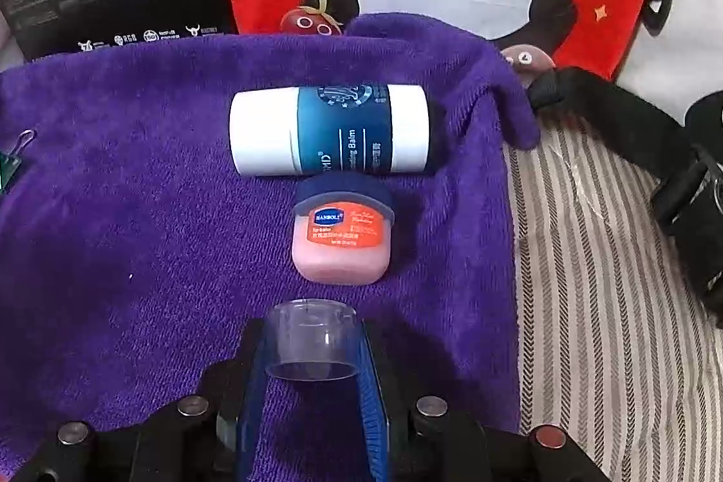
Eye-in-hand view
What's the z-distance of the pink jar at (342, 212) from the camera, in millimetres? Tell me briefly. The depth of the pink jar at (342, 212) is 133 millimetres.
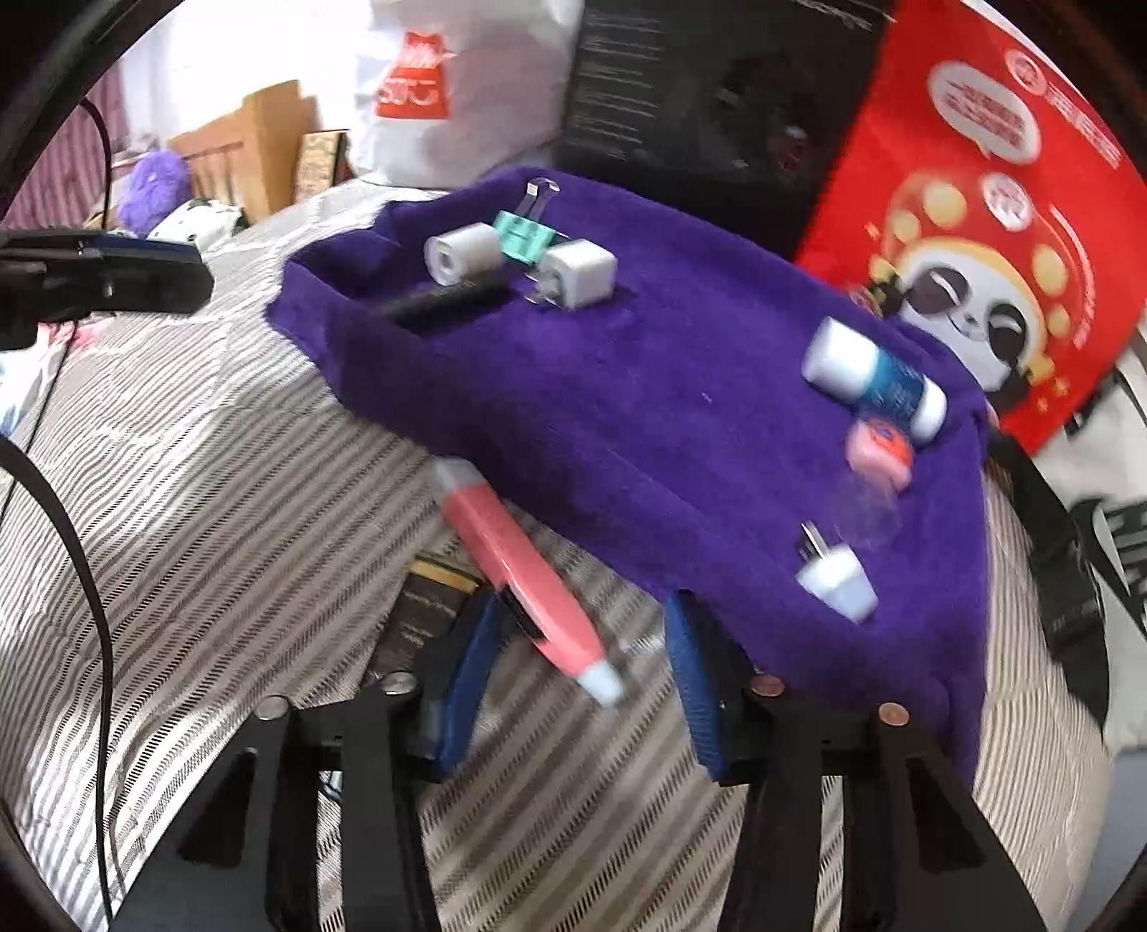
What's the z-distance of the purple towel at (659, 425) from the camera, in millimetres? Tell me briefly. The depth of the purple towel at (659, 425) is 171 millimetres.
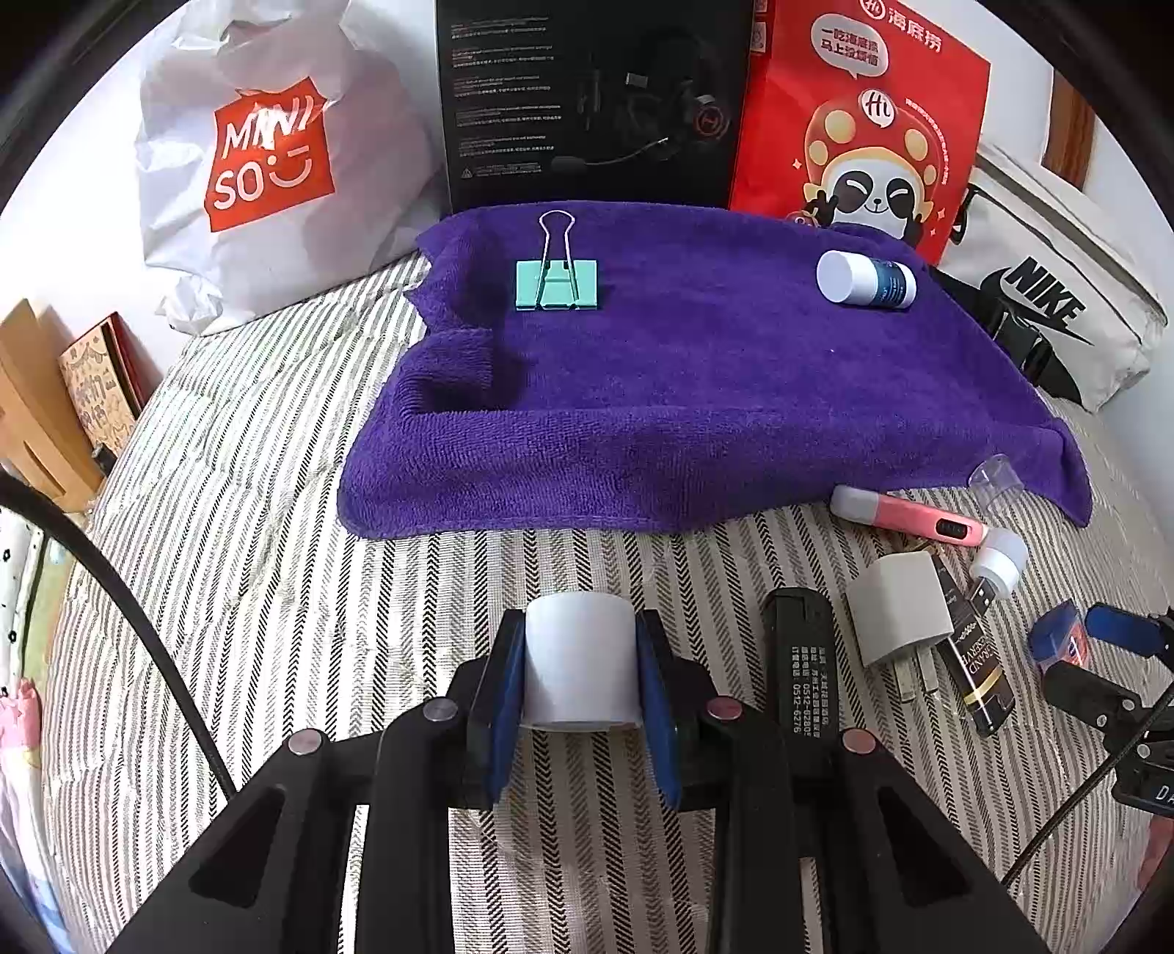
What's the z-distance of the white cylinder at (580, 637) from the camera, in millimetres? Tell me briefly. The depth of the white cylinder at (580, 637) is 100 millimetres.
